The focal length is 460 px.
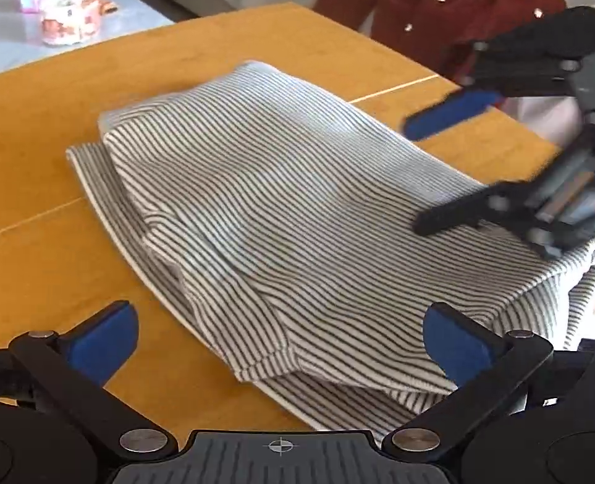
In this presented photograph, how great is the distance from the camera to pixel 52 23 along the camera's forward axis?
69.1 cm

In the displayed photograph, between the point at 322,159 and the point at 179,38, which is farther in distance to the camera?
the point at 179,38

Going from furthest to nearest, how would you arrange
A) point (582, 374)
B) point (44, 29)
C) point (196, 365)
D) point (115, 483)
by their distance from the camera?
point (44, 29) > point (196, 365) > point (582, 374) > point (115, 483)

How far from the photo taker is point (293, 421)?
0.20 metres

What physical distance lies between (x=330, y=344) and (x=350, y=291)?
3.2 cm

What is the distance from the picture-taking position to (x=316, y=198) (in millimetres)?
269

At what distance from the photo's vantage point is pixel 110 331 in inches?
4.98

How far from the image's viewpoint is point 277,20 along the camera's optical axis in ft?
1.81

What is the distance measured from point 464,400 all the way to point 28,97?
452 mm

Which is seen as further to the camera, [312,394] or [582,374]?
[312,394]

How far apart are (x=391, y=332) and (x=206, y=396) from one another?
0.298ft

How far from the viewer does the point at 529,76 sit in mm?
209

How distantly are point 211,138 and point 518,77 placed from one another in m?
0.19

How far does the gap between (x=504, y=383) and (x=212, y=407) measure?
0.16 meters

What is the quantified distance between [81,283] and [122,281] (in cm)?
2.4

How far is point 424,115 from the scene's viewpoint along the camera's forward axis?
0.25 metres

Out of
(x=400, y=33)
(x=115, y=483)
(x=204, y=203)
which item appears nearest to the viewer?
(x=115, y=483)

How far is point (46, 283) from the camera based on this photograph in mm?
241

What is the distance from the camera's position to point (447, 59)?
78.4 centimetres

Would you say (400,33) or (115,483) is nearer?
(115,483)

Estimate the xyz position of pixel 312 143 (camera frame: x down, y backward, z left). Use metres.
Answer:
(-0.064, -0.300, -0.010)

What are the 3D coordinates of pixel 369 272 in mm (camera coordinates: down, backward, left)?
(16, -231, -36)

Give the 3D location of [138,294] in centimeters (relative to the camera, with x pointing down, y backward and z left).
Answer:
(3.0, -24.6, 8.8)
